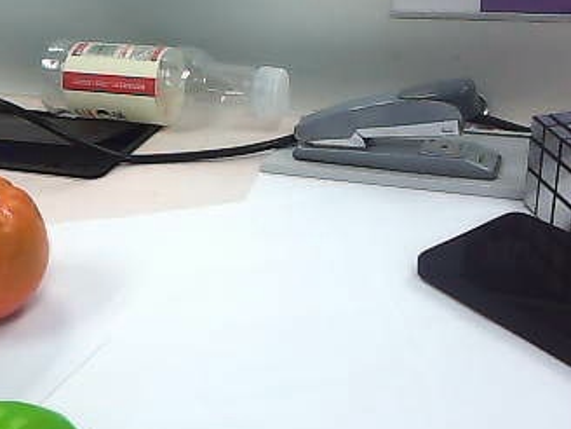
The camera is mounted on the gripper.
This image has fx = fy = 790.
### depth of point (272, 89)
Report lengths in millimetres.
594 millimetres, roughly.

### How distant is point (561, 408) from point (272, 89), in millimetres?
Approximately 327 millimetres.

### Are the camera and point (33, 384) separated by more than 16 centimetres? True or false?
true

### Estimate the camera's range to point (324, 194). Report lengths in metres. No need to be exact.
About 0.52 metres from the camera.

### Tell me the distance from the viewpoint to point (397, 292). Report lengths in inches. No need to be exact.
The depth is 17 inches.

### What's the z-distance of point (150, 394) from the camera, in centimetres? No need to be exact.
It's 36 centimetres away.

